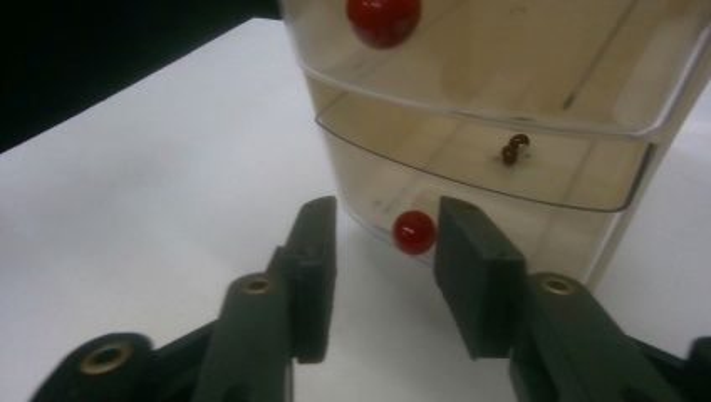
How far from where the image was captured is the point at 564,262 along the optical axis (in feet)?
0.537

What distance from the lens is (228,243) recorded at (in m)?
0.234

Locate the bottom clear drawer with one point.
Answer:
[413, 231]

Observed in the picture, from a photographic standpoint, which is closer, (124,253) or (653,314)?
(653,314)

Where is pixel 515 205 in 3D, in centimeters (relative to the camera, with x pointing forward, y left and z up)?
(19.2, -8.5, -0.2)

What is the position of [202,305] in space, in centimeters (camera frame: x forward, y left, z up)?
(20.4, 8.6, -5.9)

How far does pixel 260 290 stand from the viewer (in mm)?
68

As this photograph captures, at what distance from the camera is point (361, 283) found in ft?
0.643

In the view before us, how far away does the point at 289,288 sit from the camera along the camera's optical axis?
71 mm

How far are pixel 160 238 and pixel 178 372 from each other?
0.213m

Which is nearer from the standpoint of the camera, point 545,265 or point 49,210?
point 545,265

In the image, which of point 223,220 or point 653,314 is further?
point 223,220

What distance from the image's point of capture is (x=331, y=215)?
0.307 ft

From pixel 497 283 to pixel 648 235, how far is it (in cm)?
16.9

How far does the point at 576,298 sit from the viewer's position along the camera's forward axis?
64 mm

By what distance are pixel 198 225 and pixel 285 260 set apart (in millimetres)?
200

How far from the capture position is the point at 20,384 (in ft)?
0.624

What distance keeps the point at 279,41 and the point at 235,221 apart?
12.57 inches
